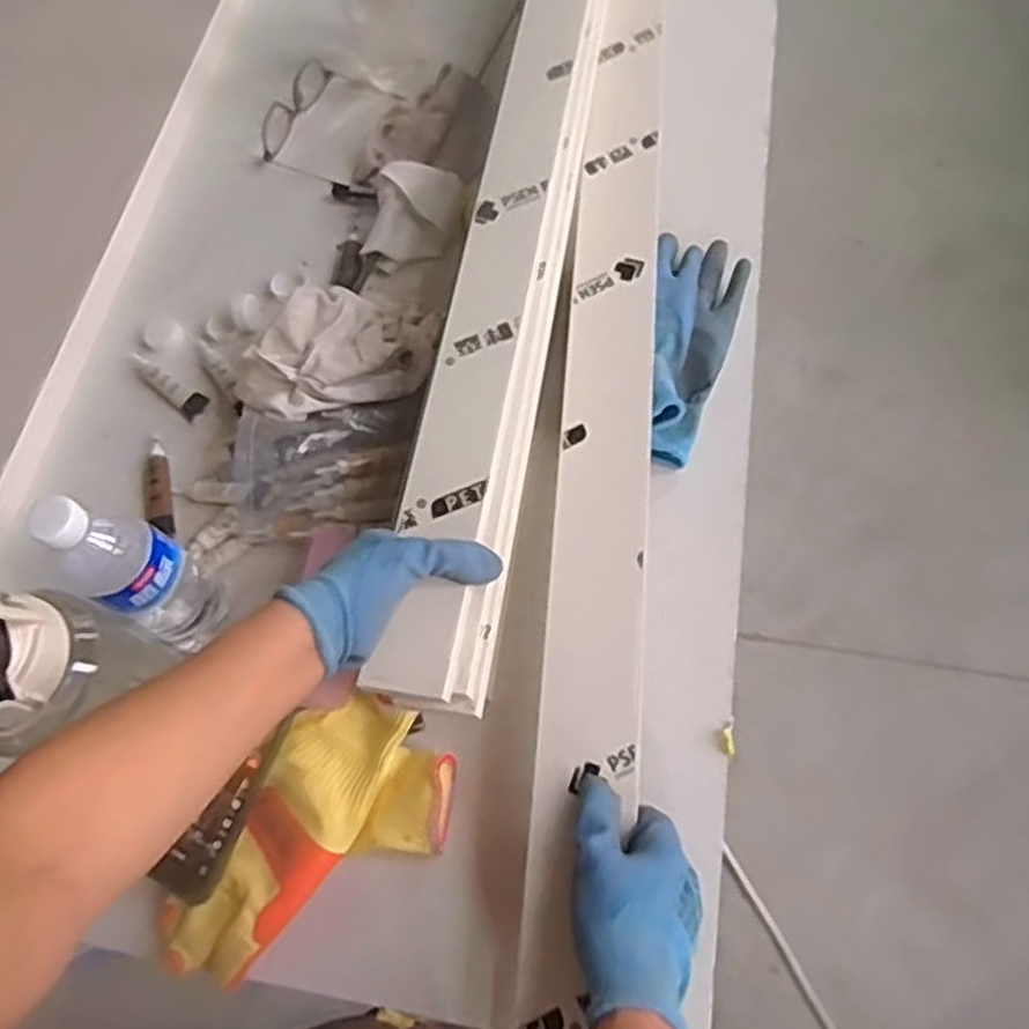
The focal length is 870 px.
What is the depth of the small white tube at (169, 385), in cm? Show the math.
Edge pixels: (134, 353), (202, 414)
True size ≈ 8.7 cm
Size in the image = √((202 - 134)² + (414 - 353)²) = 91 px
Distance = focal length · true size / size in the image = 870 · 8.7 / 91 = 83.2 cm
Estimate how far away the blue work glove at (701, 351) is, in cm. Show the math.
Edge pixels: (692, 244), (684, 466)
True size ≈ 18.8 cm
Size in the image = √((692 - 684)² + (466 - 244)²) = 222 px
Distance = focal length · true size / size in the image = 870 · 18.8 / 222 = 73.7 cm
